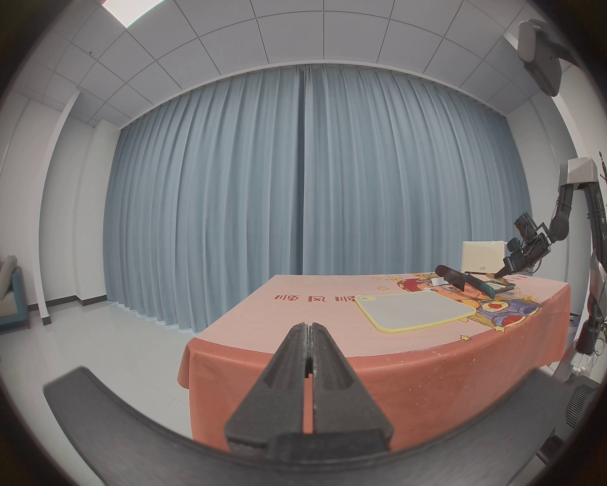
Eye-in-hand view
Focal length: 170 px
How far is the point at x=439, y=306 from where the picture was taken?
30.5 cm
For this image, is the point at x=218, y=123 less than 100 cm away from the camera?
no
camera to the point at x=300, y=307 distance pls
37.9 cm
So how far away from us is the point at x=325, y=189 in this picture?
125.7 cm
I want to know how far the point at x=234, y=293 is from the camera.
132.6 cm
